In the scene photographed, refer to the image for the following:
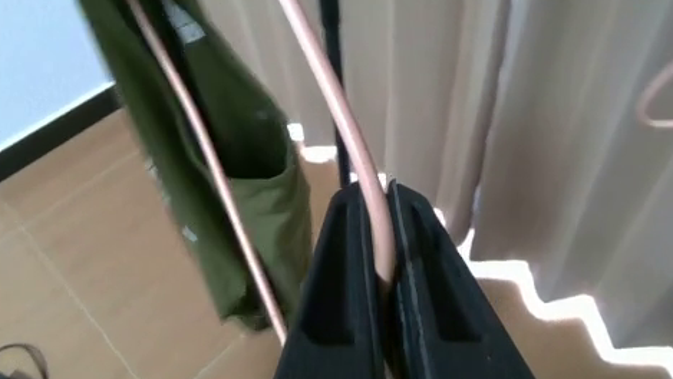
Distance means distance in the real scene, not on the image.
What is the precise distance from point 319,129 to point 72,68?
99.6cm

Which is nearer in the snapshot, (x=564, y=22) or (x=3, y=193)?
(x=564, y=22)

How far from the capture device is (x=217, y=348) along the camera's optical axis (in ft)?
3.698

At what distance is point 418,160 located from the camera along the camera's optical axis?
1.033m

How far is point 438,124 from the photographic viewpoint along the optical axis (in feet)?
3.002

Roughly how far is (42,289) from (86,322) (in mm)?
202

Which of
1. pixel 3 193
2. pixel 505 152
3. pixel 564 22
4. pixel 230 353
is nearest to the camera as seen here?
pixel 564 22

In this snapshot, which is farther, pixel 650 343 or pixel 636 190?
pixel 650 343

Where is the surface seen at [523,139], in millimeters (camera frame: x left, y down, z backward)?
(-322, -85, -807)

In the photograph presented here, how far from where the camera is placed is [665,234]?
763 mm

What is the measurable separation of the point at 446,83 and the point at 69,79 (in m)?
1.442

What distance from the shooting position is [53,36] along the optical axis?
5.190 ft

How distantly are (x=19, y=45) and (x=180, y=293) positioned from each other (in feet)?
3.258

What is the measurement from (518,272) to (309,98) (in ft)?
2.198

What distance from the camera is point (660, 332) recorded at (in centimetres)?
90.8

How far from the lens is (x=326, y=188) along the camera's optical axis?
1351 mm

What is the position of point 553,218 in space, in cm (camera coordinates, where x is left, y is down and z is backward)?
(-42.8, 5.8, -91.2)

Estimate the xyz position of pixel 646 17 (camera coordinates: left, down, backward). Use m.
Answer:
(-0.375, -0.207, -0.567)

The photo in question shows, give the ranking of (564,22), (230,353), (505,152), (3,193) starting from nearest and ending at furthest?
1. (564,22)
2. (505,152)
3. (230,353)
4. (3,193)

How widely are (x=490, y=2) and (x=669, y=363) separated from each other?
80.5 cm

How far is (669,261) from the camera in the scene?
2.602 feet

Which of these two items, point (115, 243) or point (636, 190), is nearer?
point (636, 190)

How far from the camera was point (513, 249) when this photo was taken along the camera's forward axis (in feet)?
3.423
